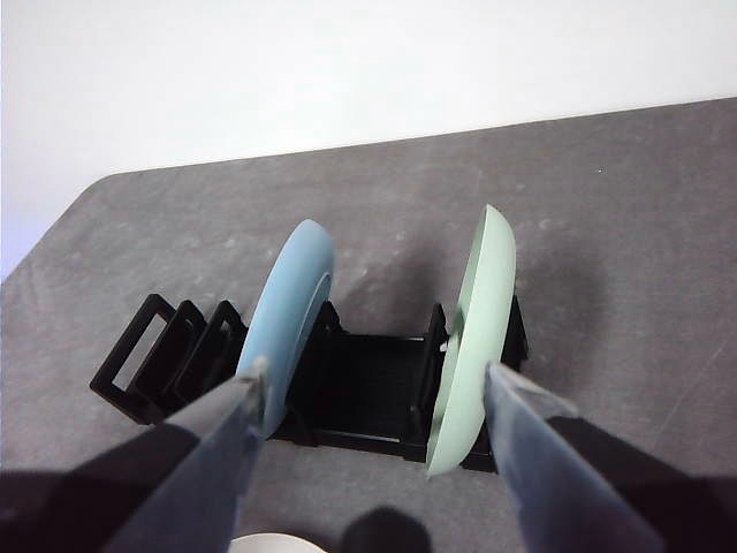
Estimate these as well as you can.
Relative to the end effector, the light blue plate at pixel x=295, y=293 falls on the left.
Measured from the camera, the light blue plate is 368mm away.
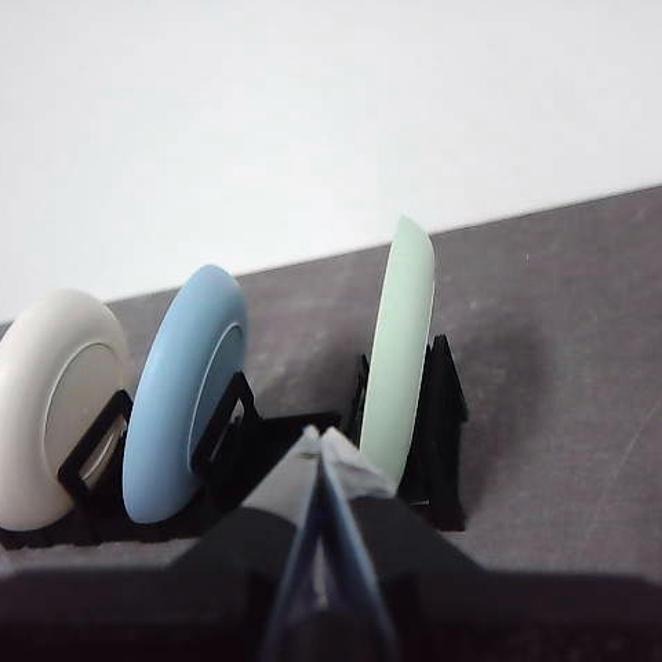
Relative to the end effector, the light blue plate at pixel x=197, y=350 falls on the left.
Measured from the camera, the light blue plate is 401mm away.
